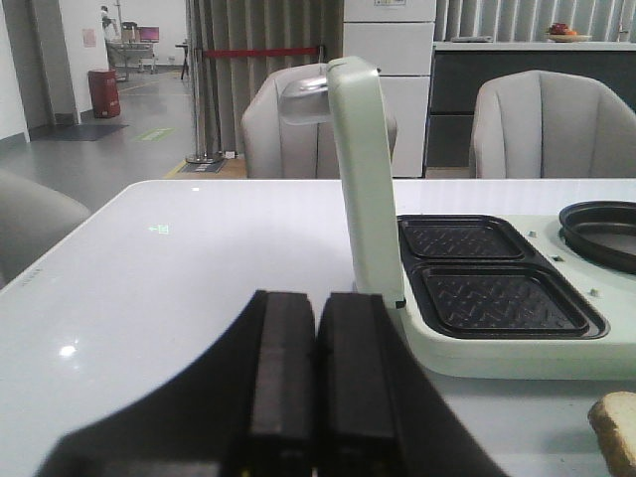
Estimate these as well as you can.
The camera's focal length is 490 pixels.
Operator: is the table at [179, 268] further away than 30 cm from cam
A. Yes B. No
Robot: A
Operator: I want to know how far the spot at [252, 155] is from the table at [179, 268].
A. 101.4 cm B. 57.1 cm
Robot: A
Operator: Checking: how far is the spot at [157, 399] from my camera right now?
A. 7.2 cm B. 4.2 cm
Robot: A
